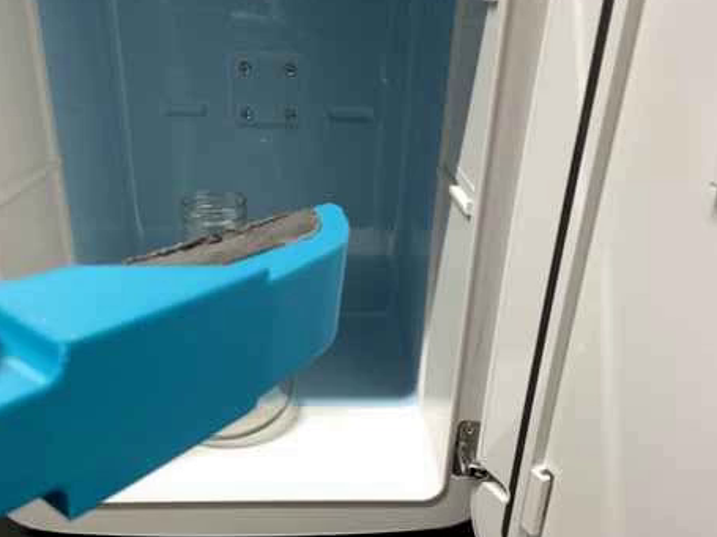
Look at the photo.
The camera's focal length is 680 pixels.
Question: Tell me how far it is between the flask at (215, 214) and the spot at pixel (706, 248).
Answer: 22.8 cm

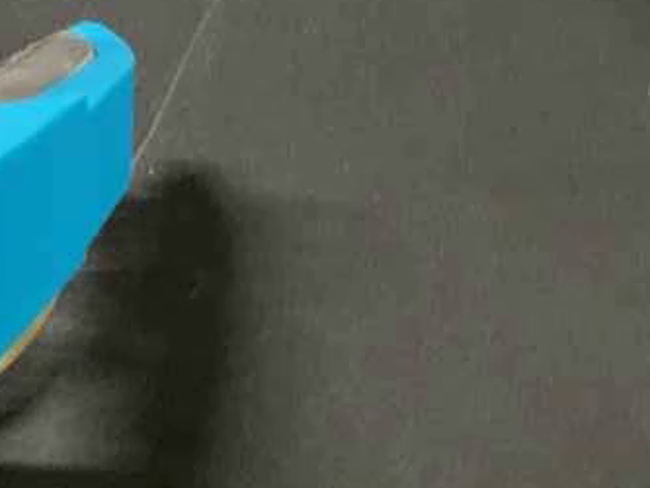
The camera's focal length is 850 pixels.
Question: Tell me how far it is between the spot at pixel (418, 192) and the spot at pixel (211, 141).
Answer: 5.6 cm

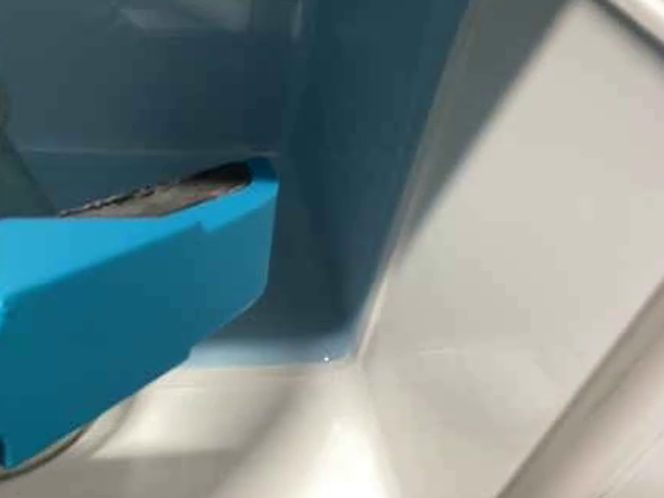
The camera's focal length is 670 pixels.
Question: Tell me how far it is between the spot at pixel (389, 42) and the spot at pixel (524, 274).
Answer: 9.7 cm

